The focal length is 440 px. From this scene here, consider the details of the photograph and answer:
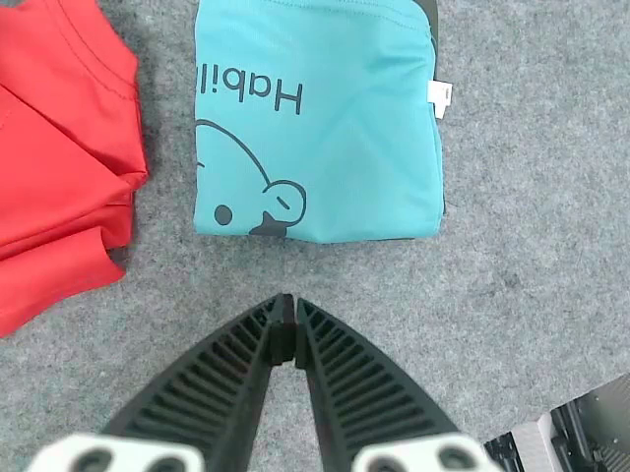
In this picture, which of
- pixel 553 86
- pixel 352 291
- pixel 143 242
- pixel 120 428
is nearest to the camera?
pixel 120 428

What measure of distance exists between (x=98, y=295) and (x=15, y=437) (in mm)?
87

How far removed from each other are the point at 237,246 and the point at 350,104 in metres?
0.11

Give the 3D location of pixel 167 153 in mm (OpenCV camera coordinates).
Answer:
(-97, -51, 276)

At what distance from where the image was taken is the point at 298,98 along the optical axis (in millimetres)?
271

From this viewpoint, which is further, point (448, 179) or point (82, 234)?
point (448, 179)

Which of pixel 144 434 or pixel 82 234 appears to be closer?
pixel 144 434

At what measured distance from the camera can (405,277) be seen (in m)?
0.31

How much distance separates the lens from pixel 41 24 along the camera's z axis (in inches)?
8.81

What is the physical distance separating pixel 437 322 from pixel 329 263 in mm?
91

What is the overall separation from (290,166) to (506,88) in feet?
0.65

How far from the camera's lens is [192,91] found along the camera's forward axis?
11.12 inches

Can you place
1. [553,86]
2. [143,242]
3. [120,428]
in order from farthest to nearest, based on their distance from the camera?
[553,86]
[143,242]
[120,428]

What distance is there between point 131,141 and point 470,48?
25.6cm

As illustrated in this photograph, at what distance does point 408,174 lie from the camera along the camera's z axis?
268 mm

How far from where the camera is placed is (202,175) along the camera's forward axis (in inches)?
9.40

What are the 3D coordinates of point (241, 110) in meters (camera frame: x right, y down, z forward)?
(-0.048, -0.073, 0.257)

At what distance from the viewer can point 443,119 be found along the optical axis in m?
0.33

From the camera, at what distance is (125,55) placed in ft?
0.78

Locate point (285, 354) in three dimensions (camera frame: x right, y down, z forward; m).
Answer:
(-0.011, 0.034, 0.129)

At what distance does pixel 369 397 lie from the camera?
0.304 feet

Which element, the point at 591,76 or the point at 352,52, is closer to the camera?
the point at 352,52

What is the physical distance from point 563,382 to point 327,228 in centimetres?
23.1
